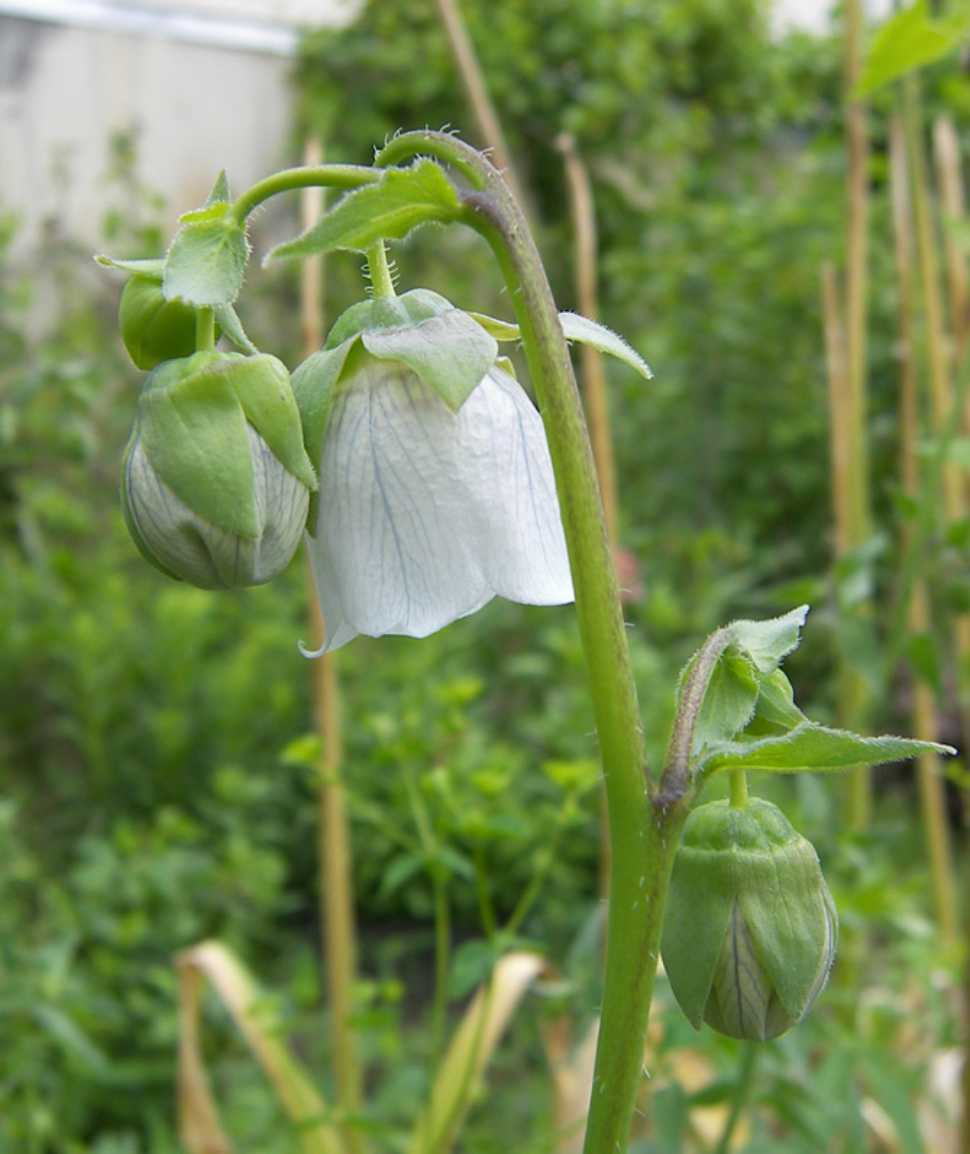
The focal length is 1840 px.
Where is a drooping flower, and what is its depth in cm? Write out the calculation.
Position in the image: (424, 477)
Opposite edges: (395, 300), (448, 621)
Apparent size = √((448 - 395)² + (621 - 300)²) = 325 px
True size ≈ 3.1 cm
Depth = focal length · true size / apparent size = 1840 · 3.1 / 325 = 17.6 cm
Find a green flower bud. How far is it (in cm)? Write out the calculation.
Position in the image: (746, 921)
Opposite edges: (740, 808), (752, 1037)
Apparent size = √((752 - 740)² + (1037 - 808)²) = 229 px
True size ≈ 2.1 cm
Depth = focal length · true size / apparent size = 1840 · 2.1 / 229 = 16.9 cm
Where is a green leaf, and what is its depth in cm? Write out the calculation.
Position in the image: (815, 750)
Opposite edges: (705, 762), (954, 750)
Apparent size = √((954 - 705)² + (762 - 750)²) = 249 px
True size ≈ 2.2 cm
Depth = focal length · true size / apparent size = 1840 · 2.2 / 249 = 16.3 cm
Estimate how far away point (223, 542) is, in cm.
16.7
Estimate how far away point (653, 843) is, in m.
0.166
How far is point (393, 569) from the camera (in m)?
0.173
